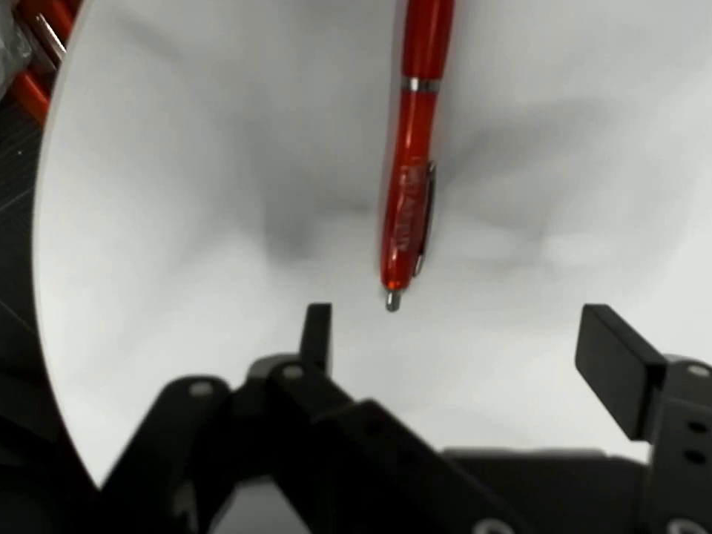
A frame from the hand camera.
| the red pen at pixel x=408, y=185 distance from lens | 6.9 inches |
| camera depth of the spot at pixel x=122, y=331 | 8.3 inches |
| spatial distance the spot at pixel x=122, y=331 to the red pen at pixel x=408, y=185 | 4.9 inches |
| farther from lens, the spot at pixel x=111, y=53 or the spot at pixel x=93, y=344 | The spot at pixel x=93, y=344 |
| direct distance the spot at pixel x=133, y=405–the spot at pixel x=93, y=344 | 1.5 inches |
| line length the spot at pixel x=111, y=53 to the spot at pixel x=471, y=193 | 4.6 inches |
